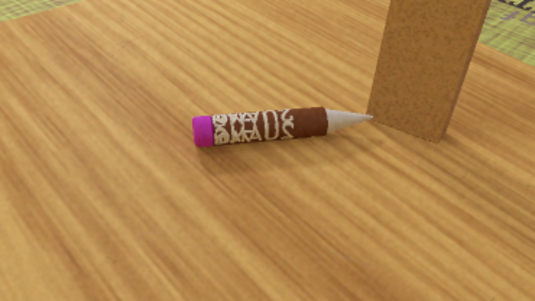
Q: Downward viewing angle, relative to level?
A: approx. 38 deg
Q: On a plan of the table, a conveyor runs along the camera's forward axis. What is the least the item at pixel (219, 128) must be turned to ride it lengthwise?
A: approx. 75 deg
